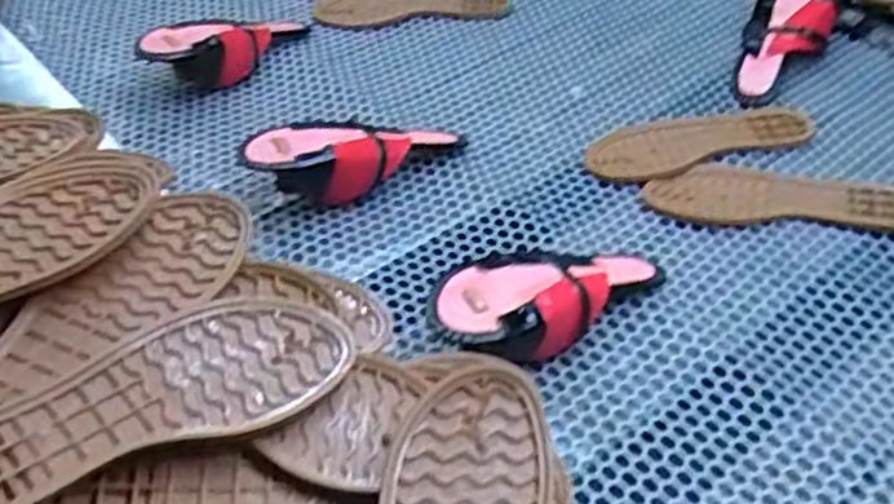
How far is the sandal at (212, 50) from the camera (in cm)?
100.1
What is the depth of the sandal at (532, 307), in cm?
70.0
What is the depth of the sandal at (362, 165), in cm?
84.0
